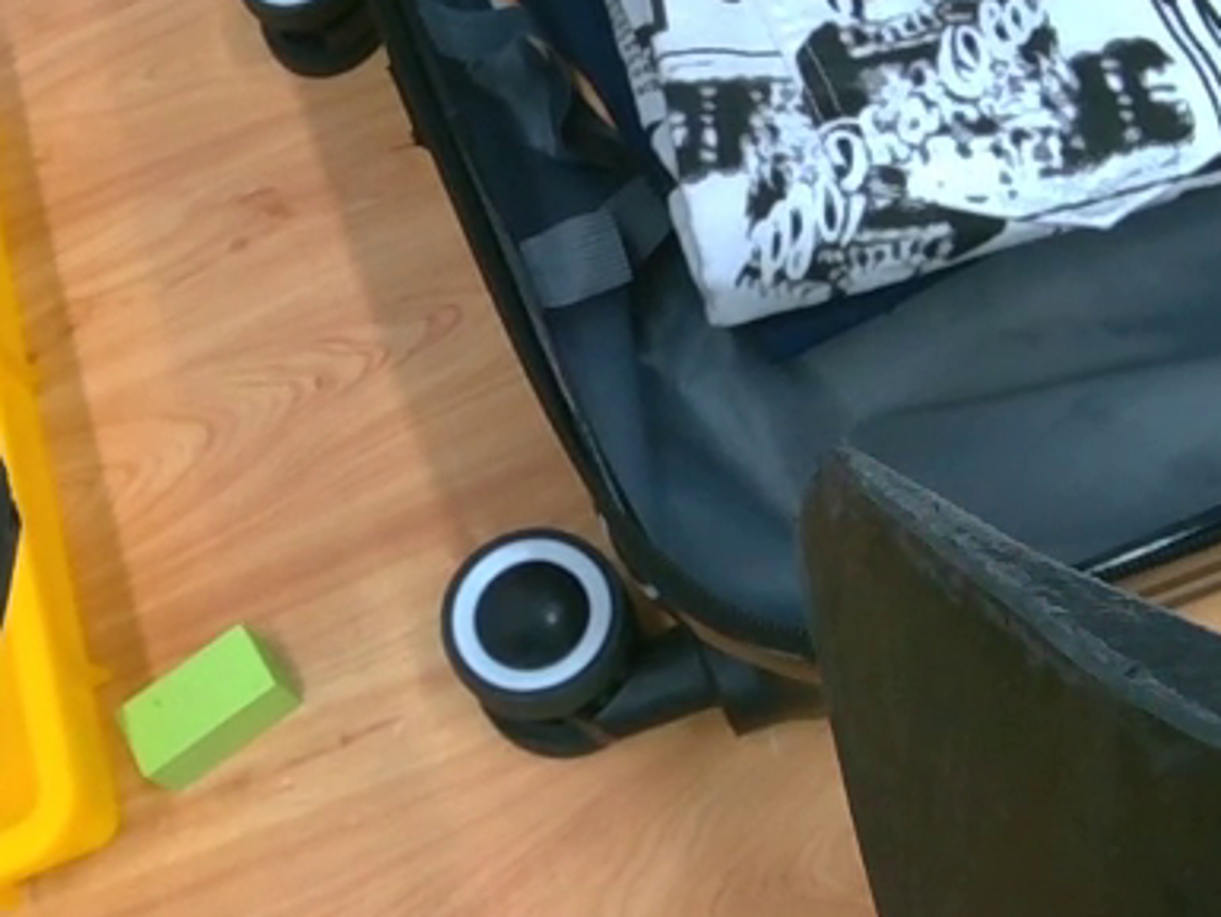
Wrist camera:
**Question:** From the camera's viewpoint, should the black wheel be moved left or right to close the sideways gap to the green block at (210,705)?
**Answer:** left

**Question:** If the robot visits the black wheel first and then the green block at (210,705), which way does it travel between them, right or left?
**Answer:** left

